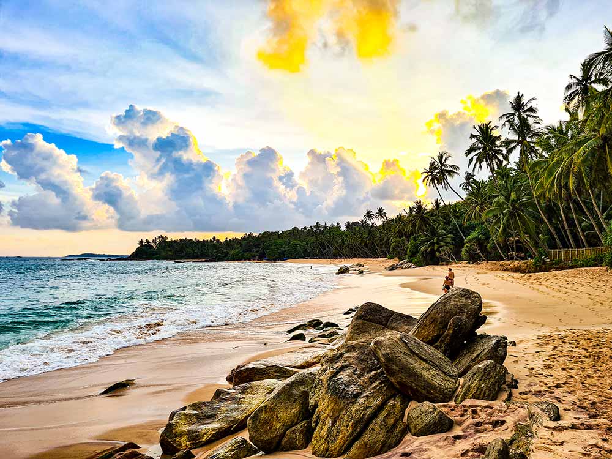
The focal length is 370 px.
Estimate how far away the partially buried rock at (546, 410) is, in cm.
445.3
